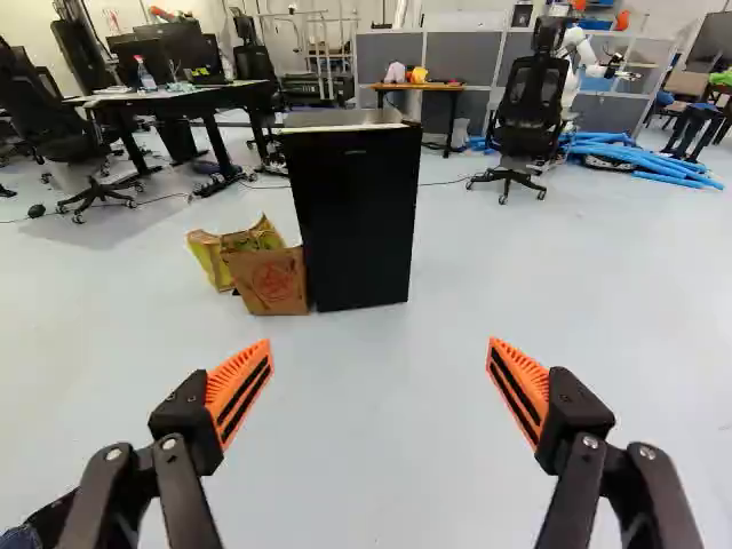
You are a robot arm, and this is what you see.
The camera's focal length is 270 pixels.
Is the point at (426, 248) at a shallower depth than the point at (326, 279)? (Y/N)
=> N
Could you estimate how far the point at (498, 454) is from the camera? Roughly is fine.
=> 0.8 metres
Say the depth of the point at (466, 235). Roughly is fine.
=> 1.8 metres
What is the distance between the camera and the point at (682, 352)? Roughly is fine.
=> 1.1 metres
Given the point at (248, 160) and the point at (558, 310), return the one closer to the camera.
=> The point at (558, 310)
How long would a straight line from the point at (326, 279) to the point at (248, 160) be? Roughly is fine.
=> 2.8 metres
